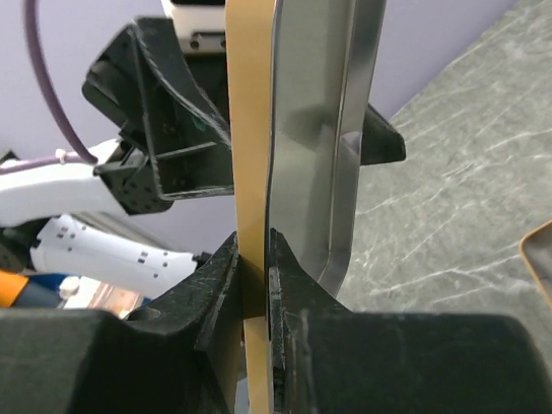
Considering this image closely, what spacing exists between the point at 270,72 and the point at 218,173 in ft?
0.357

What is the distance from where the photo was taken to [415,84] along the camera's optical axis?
63.3 cm

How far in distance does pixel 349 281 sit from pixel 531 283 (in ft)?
0.731

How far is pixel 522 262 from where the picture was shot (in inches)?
12.97

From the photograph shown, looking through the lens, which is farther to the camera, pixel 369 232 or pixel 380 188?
pixel 380 188

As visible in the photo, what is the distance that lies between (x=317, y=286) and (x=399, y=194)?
0.453 meters

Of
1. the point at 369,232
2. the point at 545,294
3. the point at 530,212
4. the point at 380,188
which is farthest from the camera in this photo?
the point at 380,188

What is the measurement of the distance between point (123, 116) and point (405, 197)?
35.0cm

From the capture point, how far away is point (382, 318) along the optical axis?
0.034 meters

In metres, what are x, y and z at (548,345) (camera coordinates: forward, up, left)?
(0.280, -0.096, -0.189)

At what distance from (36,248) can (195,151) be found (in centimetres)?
37.5

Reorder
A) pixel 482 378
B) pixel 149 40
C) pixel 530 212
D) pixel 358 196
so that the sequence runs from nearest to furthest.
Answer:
1. pixel 482 378
2. pixel 149 40
3. pixel 530 212
4. pixel 358 196

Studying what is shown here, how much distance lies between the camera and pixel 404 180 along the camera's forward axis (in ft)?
1.733

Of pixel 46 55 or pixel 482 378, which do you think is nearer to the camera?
pixel 482 378

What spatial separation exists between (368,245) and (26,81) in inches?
24.02

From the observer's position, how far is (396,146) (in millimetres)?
207

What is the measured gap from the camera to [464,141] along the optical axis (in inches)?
18.57

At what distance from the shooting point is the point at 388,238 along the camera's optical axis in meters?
0.488

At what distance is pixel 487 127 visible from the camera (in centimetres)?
45.0

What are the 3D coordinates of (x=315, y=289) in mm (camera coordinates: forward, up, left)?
(91, -19, -9)

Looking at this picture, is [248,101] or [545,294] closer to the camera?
[248,101]

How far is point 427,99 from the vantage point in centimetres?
59.1

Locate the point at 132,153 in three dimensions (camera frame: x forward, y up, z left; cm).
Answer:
(35.5, 4.8, 12.9)
